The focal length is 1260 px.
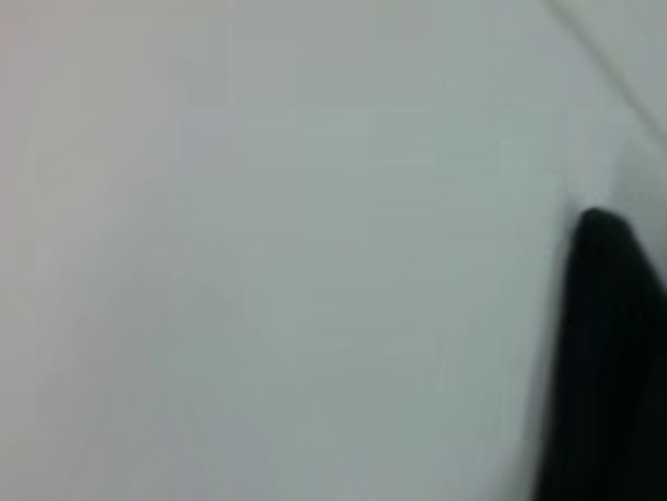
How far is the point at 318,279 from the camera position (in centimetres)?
21.9

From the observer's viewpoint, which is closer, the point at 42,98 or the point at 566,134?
the point at 42,98

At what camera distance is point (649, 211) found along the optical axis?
31.7 centimetres

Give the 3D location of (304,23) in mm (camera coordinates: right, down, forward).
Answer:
(-5, -42, 243)

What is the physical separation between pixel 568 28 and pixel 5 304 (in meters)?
0.19

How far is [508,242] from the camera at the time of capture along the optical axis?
265 mm

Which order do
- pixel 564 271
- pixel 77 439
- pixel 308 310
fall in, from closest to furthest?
pixel 77 439
pixel 308 310
pixel 564 271

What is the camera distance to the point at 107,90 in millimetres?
201

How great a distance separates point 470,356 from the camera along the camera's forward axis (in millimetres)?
242

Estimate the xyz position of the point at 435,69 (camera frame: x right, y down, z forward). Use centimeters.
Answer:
(2.1, -3.8, 26.9)

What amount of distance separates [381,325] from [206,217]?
4.0 centimetres

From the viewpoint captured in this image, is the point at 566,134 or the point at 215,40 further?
the point at 566,134

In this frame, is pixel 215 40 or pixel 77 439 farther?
pixel 215 40

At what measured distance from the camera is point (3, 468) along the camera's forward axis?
16.2 centimetres

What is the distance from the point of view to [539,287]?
26.8 centimetres

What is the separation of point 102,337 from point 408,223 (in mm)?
79

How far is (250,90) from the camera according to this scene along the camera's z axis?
22.5 centimetres

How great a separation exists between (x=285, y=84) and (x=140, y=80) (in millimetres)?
34

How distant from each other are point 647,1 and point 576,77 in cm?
5.8

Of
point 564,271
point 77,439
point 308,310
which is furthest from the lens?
point 564,271

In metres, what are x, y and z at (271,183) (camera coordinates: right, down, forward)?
(-0.011, -0.011, 0.219)

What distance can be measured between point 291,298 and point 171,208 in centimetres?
2.6

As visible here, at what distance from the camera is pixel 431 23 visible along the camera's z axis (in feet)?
0.90
